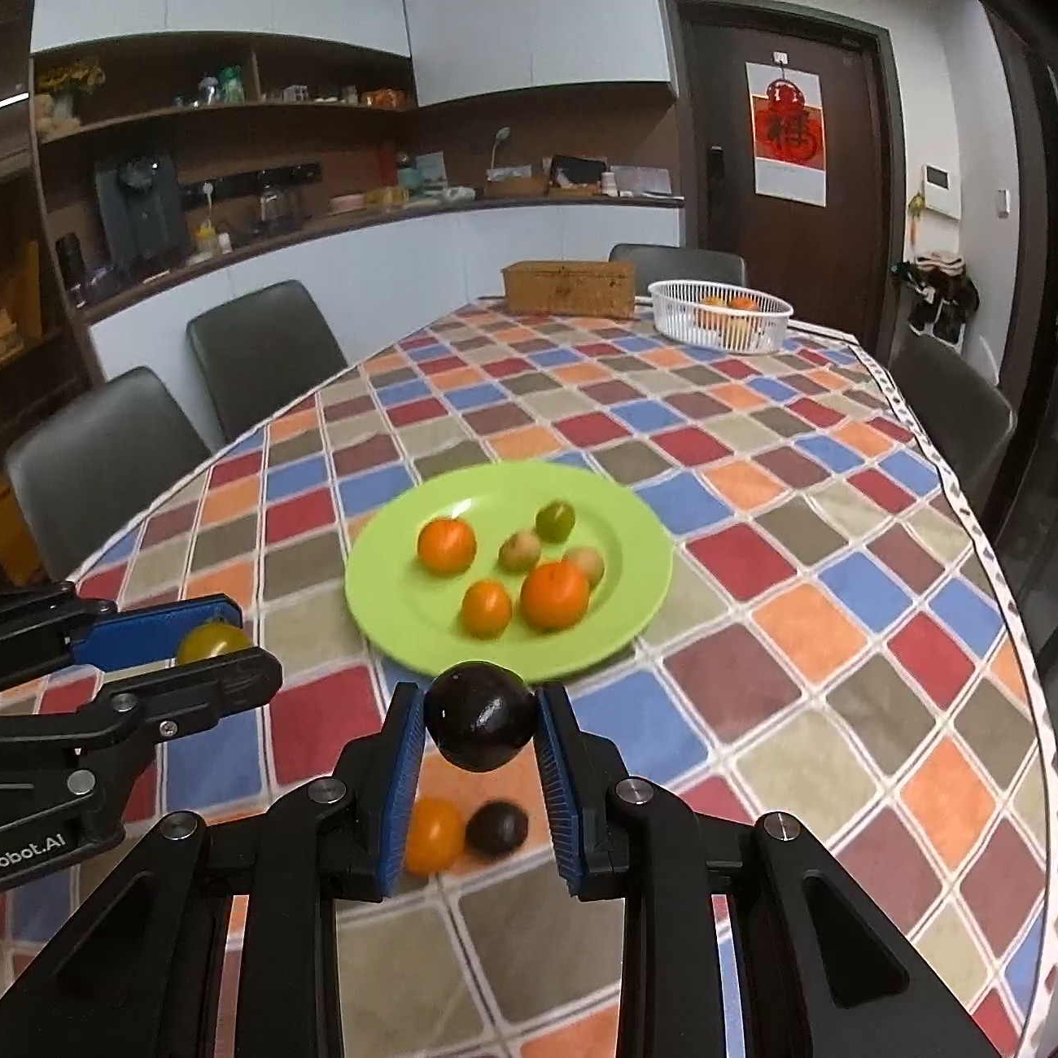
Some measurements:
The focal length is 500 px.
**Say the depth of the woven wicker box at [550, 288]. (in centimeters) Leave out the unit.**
85.6

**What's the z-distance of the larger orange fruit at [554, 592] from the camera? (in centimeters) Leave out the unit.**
28.0

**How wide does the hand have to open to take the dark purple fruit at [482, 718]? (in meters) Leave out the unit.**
0.024

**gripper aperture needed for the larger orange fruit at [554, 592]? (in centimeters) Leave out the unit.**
3.9

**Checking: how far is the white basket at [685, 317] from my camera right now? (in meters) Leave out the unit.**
0.704

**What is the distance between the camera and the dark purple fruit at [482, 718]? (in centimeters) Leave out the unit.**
10.4

